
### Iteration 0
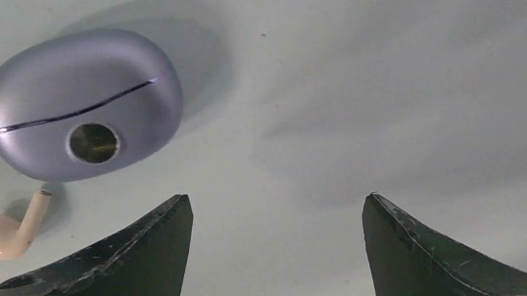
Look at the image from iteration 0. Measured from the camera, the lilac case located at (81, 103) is 132mm away.

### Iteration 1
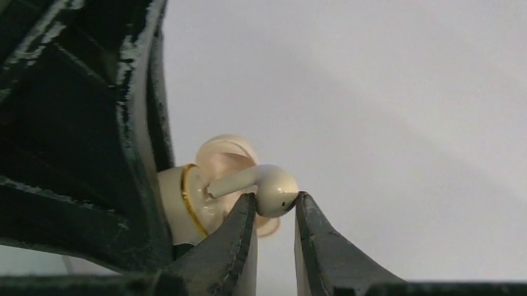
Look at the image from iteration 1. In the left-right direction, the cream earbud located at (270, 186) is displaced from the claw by 2mm left.
